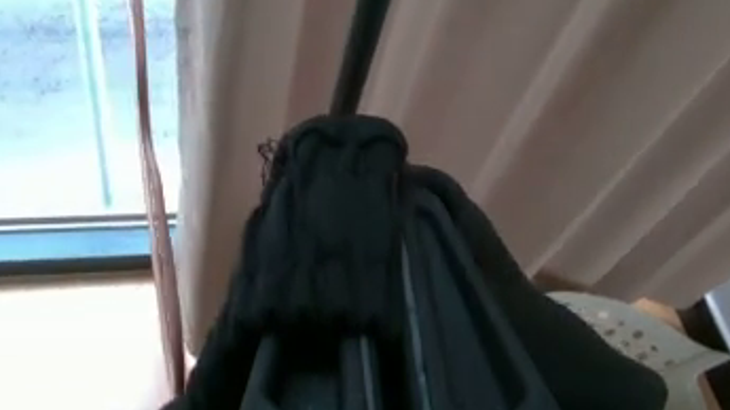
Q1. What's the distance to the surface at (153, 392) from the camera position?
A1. 4.2 ft

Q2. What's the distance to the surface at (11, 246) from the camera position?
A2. 4.4 ft

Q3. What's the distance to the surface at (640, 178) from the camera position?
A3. 3.5 ft

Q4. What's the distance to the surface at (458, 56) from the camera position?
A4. 2.8 ft

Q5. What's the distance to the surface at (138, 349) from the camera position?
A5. 4.3 ft

